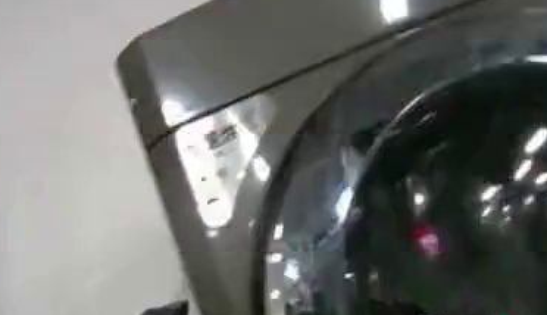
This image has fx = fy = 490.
**Depth order question: does point (416, 212) come after point (97, 217) going away from the camera? Return a boolean.**
false

**Compute the depth of point (349, 302) in camera coordinates.**
roughly 45.6 centimetres

**How far away does point (37, 302) sit from the point where this was shot?**
roughly 107.5 centimetres

